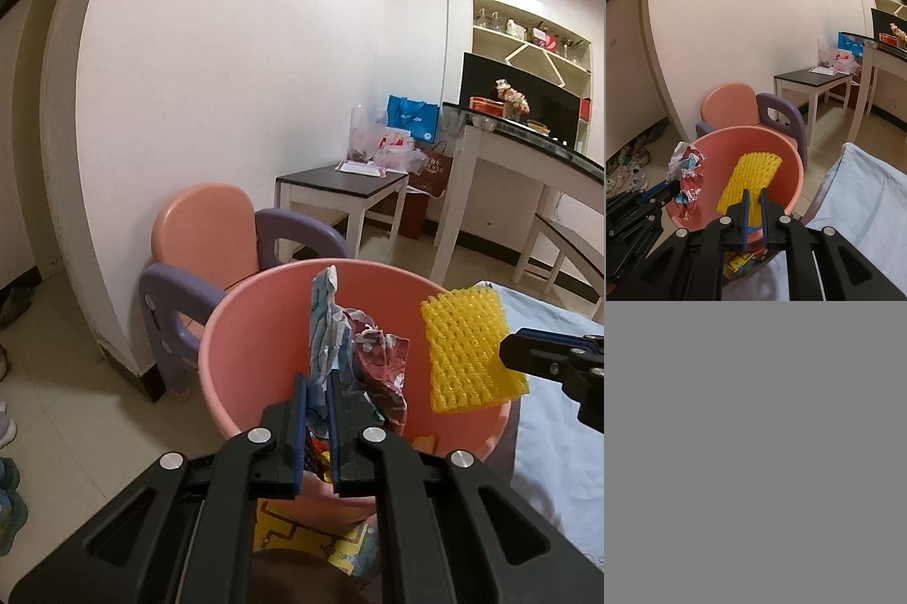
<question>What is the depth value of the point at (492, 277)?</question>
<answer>About 1.370 m</answer>
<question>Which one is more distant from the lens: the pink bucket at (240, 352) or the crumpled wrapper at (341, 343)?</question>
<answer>The pink bucket</answer>
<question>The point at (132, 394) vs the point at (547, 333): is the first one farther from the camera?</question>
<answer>Yes</answer>
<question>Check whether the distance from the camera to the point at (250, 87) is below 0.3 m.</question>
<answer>No</answer>
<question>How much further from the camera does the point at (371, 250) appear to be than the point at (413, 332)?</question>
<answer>About 1.241 m</answer>
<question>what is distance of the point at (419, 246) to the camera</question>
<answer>About 1.608 m</answer>
